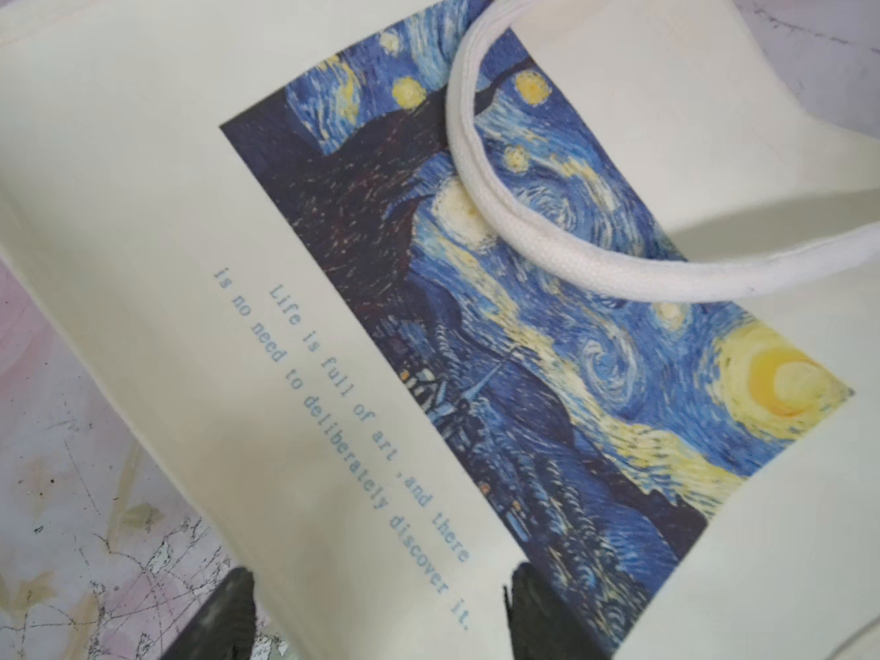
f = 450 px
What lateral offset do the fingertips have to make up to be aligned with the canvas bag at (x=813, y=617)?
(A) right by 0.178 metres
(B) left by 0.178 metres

(A)

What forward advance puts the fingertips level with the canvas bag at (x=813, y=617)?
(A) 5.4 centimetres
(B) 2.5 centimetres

(A)

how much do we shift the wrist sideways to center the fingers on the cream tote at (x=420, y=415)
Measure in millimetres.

Right by 16 millimetres.

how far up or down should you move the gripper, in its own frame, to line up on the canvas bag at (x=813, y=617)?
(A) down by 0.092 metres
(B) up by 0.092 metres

(A)

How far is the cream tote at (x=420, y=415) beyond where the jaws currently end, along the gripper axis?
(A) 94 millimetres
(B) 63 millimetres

(A)

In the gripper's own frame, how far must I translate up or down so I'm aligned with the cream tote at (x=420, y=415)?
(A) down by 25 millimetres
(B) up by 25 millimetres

(A)

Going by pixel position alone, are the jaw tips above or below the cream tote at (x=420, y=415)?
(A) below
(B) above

(A)

